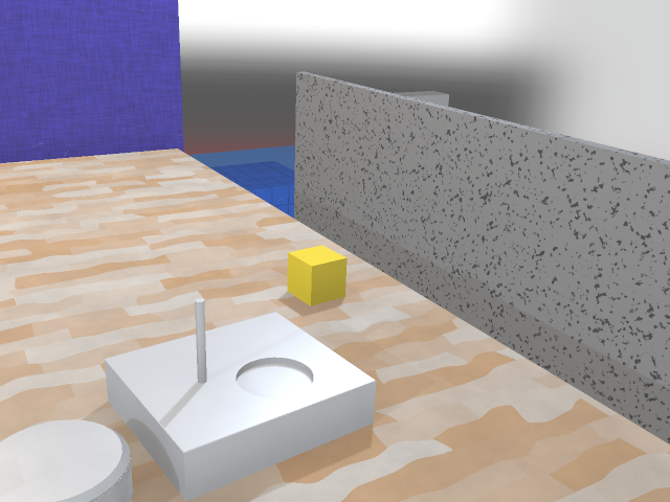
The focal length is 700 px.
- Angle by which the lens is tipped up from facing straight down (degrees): 69
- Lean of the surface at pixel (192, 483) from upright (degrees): 0
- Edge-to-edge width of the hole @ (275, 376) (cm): 5
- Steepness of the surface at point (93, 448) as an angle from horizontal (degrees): 0
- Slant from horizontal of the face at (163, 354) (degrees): 0
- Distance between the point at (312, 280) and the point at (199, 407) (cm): 24
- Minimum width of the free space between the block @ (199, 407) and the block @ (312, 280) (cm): 9
